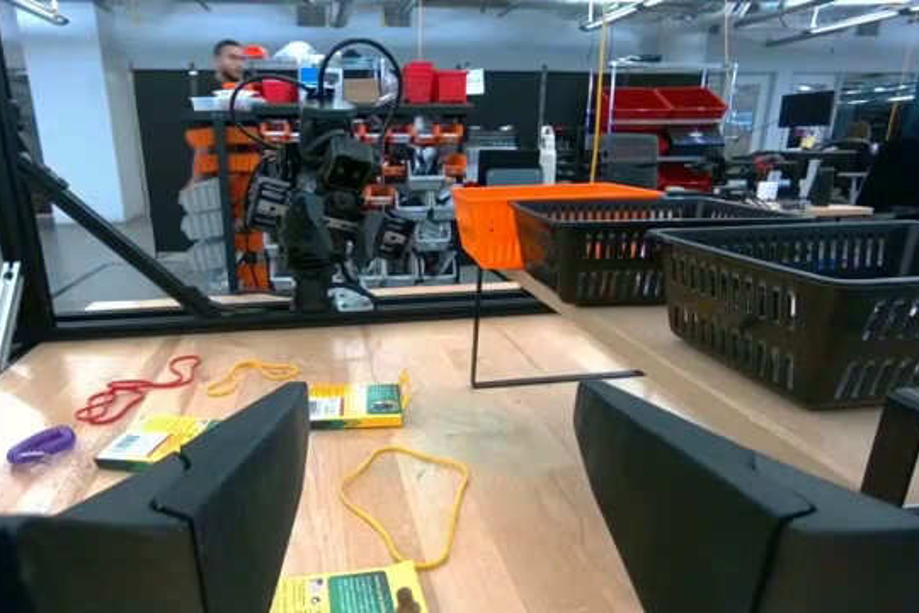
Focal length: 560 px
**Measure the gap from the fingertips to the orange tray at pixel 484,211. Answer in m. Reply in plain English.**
Measured at the fingertips, my distance to the orange tray at pixel 484,211 is 0.344 m.

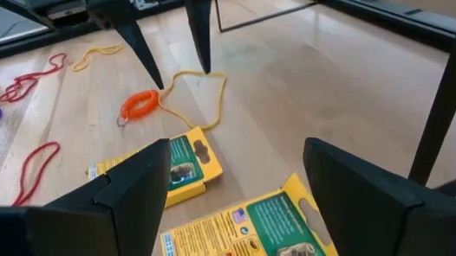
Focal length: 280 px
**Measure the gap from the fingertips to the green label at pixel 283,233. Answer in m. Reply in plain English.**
Measured at the fingertips, my distance to the green label at pixel 283,233 is 0.117 m.

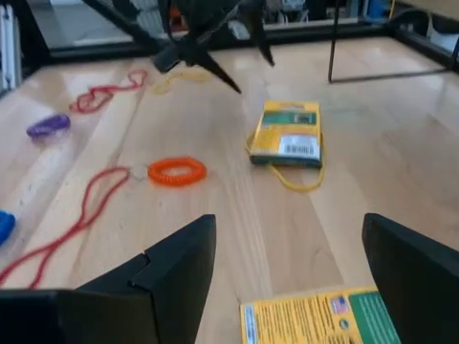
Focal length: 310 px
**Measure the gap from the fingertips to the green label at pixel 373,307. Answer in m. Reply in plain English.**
Measured at the fingertips, my distance to the green label at pixel 373,307 is 0.113 m.

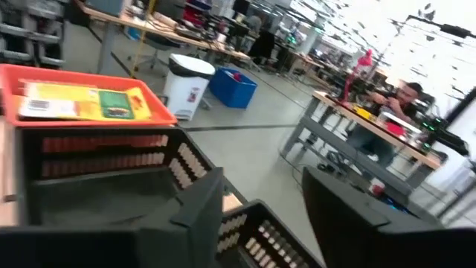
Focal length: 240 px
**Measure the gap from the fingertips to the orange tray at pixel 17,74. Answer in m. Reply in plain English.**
Measured at the fingertips, my distance to the orange tray at pixel 17,74 is 0.300 m.

